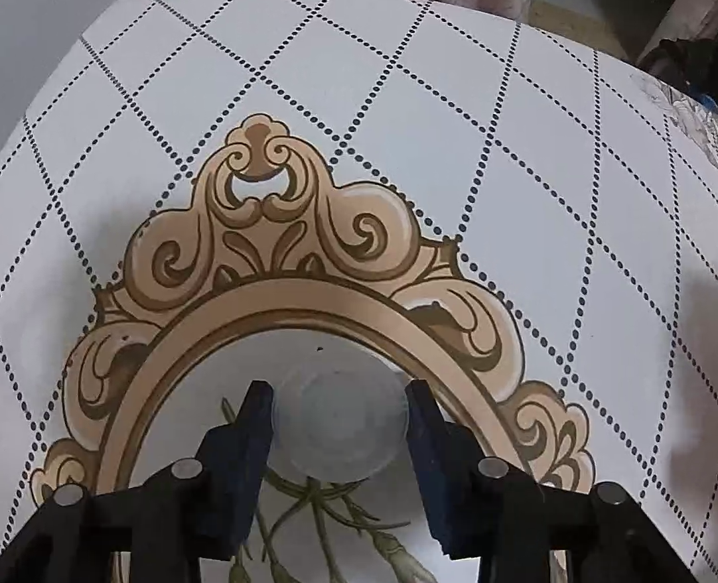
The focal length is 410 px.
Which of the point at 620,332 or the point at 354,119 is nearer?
the point at 620,332

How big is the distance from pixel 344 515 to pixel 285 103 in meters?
0.15

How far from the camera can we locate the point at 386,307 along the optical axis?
0.408ft

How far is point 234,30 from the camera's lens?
167mm

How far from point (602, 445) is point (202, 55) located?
0.23 m

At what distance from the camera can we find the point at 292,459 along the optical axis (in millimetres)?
107

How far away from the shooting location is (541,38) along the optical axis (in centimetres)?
18.4

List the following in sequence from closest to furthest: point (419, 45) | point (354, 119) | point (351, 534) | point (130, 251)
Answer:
point (351, 534), point (130, 251), point (354, 119), point (419, 45)

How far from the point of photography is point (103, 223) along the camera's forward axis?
126 millimetres

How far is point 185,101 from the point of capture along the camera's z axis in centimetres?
14.8

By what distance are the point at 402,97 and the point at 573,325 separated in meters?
0.11

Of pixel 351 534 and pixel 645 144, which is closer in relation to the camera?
pixel 351 534

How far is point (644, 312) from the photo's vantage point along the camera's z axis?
130 mm

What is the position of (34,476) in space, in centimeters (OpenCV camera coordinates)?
(-10.8, 6.4, 9.3)

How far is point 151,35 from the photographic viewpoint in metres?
0.17

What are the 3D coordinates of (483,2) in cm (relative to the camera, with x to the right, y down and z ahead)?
(27.1, -60.1, 66.7)

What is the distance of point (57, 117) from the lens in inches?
5.62

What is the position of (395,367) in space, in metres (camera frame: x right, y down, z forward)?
(0.011, 0.022, 0.118)

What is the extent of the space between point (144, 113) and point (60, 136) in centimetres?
4.5

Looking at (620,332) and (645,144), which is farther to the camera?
(645,144)

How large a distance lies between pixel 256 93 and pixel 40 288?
116mm

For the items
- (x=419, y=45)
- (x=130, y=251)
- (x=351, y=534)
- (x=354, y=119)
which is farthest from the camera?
(x=419, y=45)

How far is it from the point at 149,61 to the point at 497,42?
17.9 centimetres
